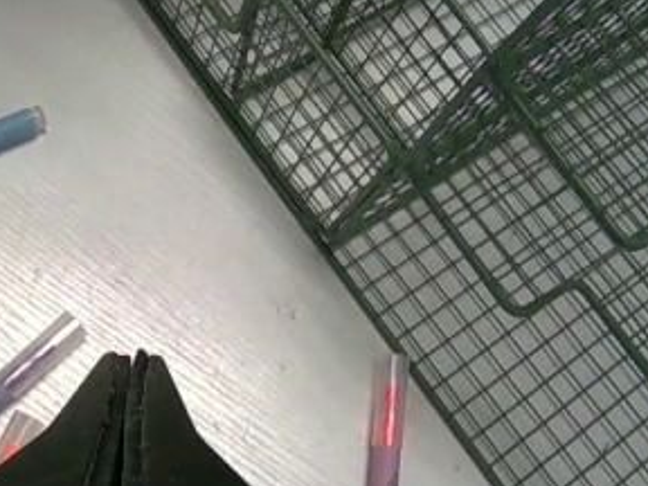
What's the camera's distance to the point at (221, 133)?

39.6 centimeters

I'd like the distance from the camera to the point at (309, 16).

42.4 centimeters

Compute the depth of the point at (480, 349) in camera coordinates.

39.5 centimeters

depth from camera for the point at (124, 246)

36.3 centimeters

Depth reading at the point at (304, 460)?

35.5 centimeters

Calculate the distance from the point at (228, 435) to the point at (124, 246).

8.9 centimeters

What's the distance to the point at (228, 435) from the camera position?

34.8 centimeters

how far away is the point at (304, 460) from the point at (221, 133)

14.7 centimeters

